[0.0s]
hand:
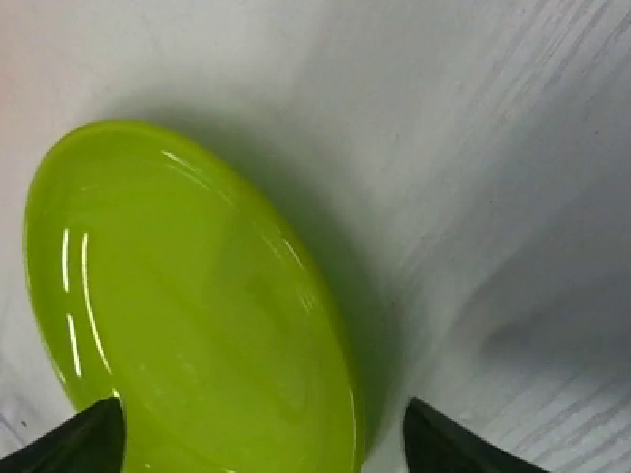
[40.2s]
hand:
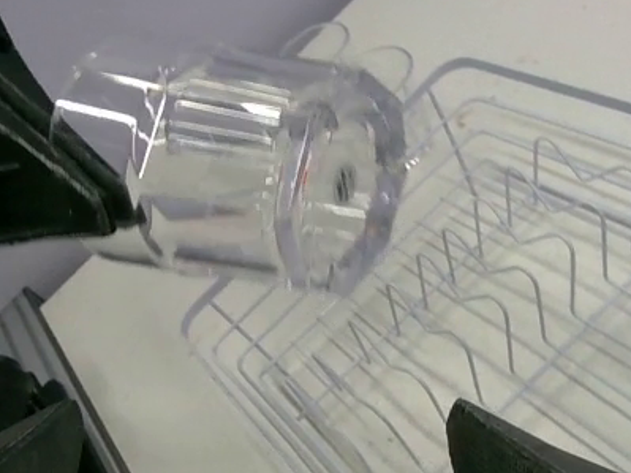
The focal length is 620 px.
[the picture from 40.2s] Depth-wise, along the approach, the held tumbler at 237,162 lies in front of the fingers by 2.2 inches.
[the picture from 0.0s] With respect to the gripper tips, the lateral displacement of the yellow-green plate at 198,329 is 0.8 inches left.
